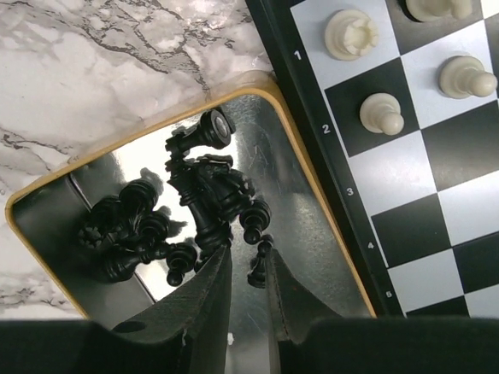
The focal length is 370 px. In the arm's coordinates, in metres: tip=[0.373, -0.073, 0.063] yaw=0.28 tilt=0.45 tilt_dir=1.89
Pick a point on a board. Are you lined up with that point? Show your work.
Board: at (479, 196)
Spot straight below the gripper: (251, 224)
Gap right in the image ≈ 0.105 m
Gap up in the image ≈ 0.015 m
Image right, in the arm's axes = (cos(yaw), sin(yaw)) = (cos(0.28), sin(0.28)) = (0.961, 0.276)
Image up, in the arm's axes = (-sin(yaw), cos(yaw)) = (-0.276, 0.961)
Move = gap right × image right + gap up × image up = 0.105 × (0.961, 0.276) + 0.015 × (-0.276, 0.961) = (0.097, 0.043) m
Goal = tip + move = (0.373, -0.073) + (0.097, 0.043) = (0.470, -0.030) m
Distance to move = √(0.097² + 0.043²) = 0.106 m
Lined up (within 0.02 m)? 0.106 ≥ 0.02, so no
